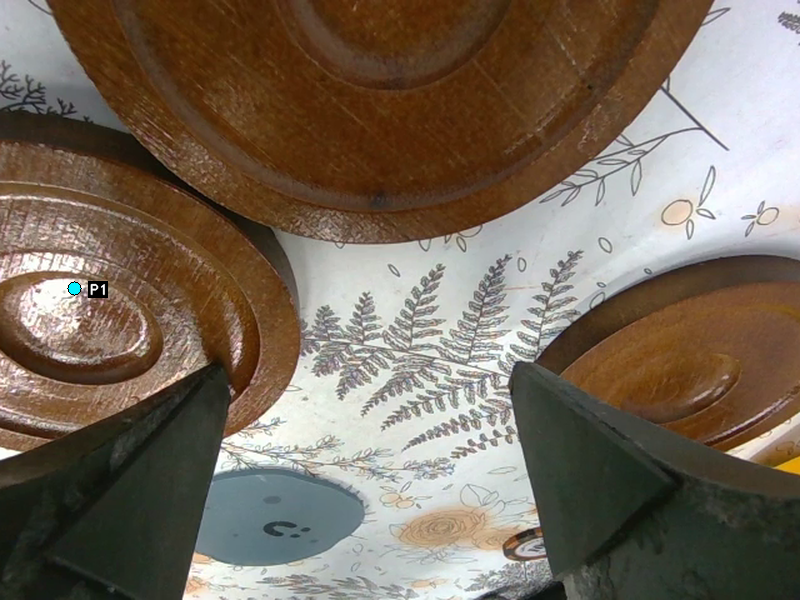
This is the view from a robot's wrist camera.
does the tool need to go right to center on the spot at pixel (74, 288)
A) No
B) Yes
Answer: A
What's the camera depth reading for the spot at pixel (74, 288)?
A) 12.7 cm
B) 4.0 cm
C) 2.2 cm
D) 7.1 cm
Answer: A
